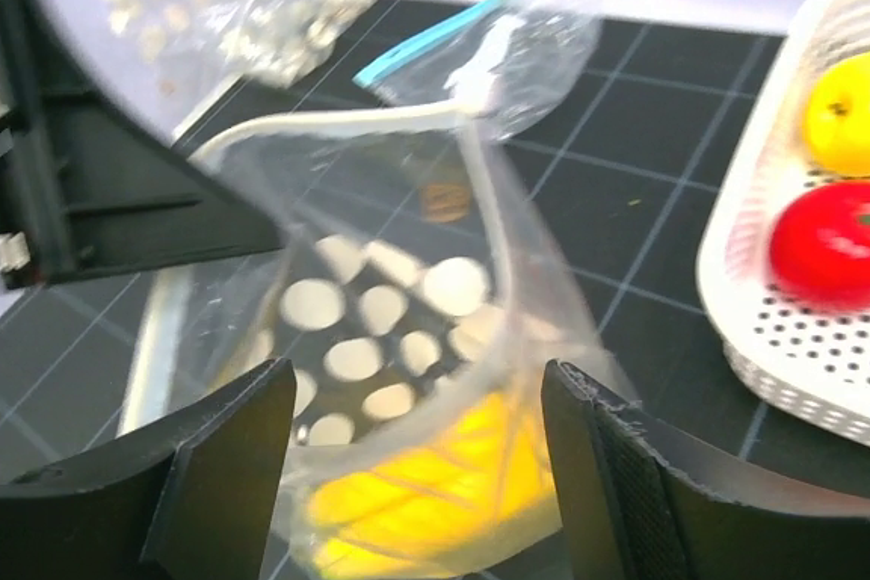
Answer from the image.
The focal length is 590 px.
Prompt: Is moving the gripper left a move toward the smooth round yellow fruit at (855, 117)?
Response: no

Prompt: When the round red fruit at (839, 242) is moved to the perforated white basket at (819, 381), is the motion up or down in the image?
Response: down

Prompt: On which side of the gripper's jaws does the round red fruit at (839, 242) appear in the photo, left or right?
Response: right

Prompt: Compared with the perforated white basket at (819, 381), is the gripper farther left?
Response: yes

